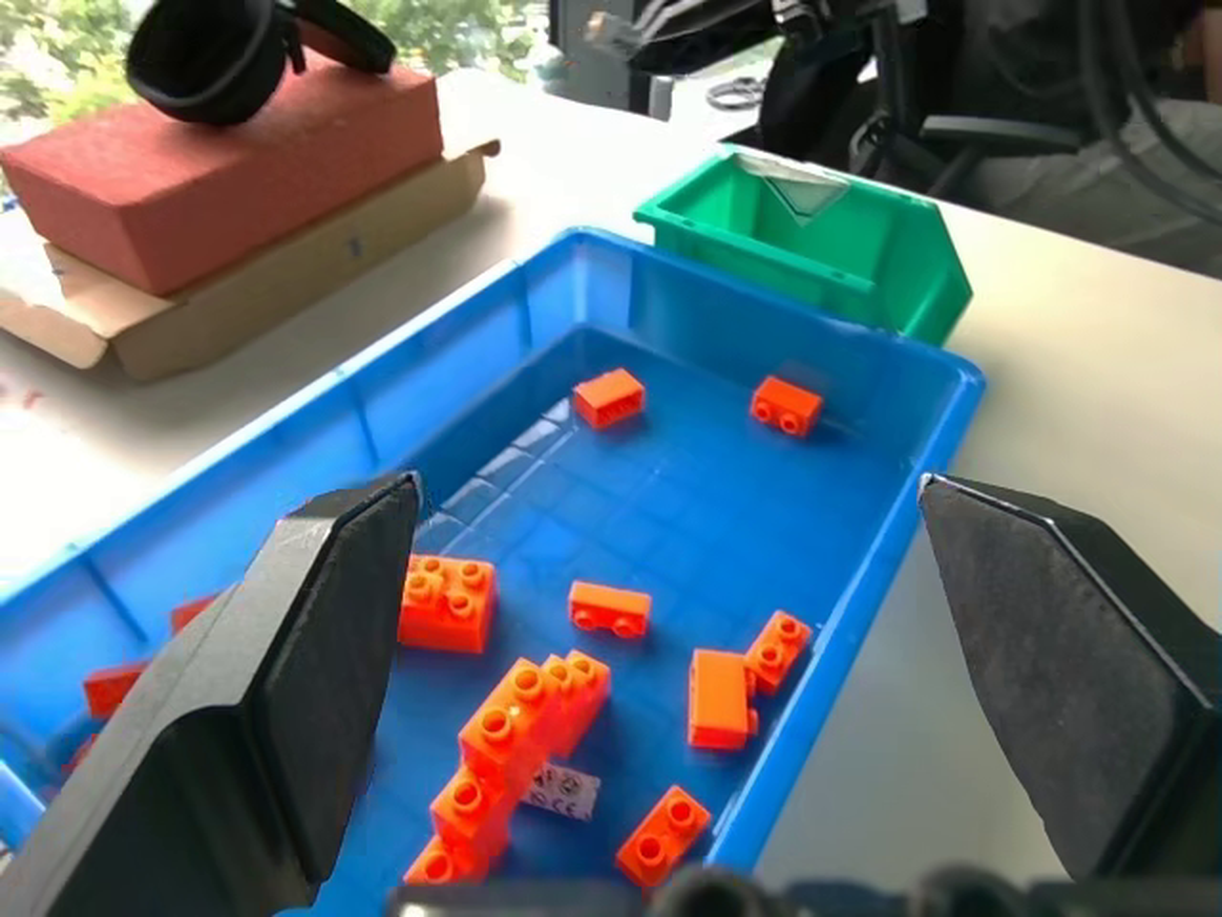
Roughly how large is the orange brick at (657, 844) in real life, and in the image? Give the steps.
True span ≈ 2.9 cm
Edge pixels: (631, 877), (694, 800)
Apparent span = √((694 − 631)² + (877 − 800)²) = 99 px
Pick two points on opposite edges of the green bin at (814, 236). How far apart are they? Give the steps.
True span ≈ 18.1 cm
Edge pixels: (666, 190), (968, 285)
Apparent span = √((968 − 666)² + (285 − 190)²) = 317 px
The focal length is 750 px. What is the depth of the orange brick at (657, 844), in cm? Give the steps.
Depth = focal length × true span / apparent span = 750 × 2.9 / 99 = 22.0 cm
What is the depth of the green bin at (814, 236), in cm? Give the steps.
Depth = focal length × true span / apparent span = 750 × 18.1 / 317 = 42.8 cm
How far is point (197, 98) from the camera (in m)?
0.389
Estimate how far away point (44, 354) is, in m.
0.417
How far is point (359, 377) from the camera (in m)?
0.313
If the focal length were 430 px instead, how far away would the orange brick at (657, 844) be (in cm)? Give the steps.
Depth = focal length × true span / apparent span = 430 × 2.9 / 99 = 12.6 cm
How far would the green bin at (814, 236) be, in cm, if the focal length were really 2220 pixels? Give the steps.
Depth = focal length × true span / apparent span = 2220 × 18.1 / 317 = 126.8 cm
